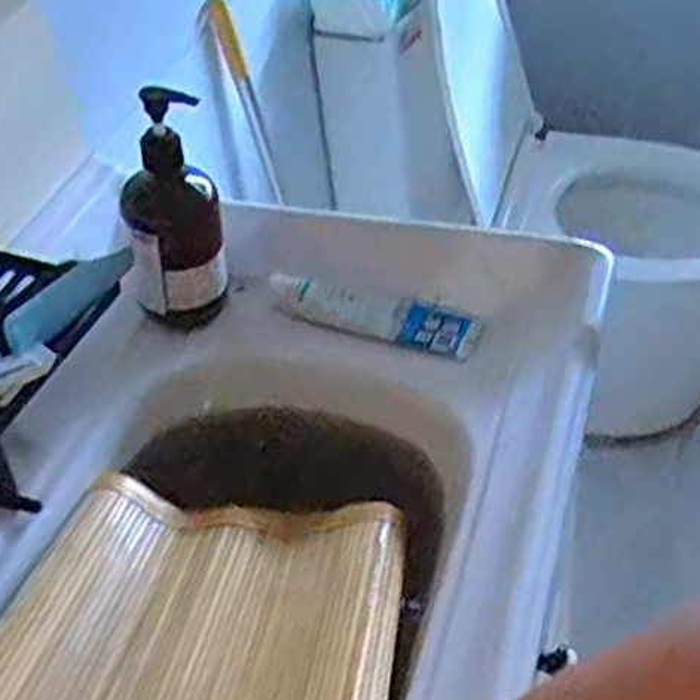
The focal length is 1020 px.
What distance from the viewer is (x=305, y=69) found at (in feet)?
4.599

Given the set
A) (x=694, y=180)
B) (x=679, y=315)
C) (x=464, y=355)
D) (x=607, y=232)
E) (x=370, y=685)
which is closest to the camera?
(x=370, y=685)

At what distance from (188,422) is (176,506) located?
61 mm

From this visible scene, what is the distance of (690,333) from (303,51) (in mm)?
725

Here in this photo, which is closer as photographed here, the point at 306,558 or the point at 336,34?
the point at 306,558

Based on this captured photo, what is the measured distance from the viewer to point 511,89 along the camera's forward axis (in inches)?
68.93

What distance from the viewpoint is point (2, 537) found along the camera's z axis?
0.695 m

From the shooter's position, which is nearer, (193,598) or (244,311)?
(193,598)

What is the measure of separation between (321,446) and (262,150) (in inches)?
22.90

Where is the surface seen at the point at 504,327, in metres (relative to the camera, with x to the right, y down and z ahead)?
(0.119, -0.017, 0.776)

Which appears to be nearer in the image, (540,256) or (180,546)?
(180,546)

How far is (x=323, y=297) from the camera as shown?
81.3cm

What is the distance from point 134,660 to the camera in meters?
0.640

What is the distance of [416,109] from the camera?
1.477 metres

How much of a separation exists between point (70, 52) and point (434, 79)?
51.6 centimetres

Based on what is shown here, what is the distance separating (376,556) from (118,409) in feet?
0.781

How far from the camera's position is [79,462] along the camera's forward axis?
74.4cm

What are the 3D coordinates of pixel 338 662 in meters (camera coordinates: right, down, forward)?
(-0.007, 0.188, 0.625)

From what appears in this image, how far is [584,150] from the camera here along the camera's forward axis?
1.782 meters

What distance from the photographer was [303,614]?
2.157 feet

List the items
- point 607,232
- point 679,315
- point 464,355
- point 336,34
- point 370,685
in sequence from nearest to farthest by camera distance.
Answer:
point 370,685, point 464,355, point 336,34, point 679,315, point 607,232

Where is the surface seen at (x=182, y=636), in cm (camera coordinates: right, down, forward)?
(-10.5, 18.0, 65.4)

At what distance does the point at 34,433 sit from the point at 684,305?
1.061 m
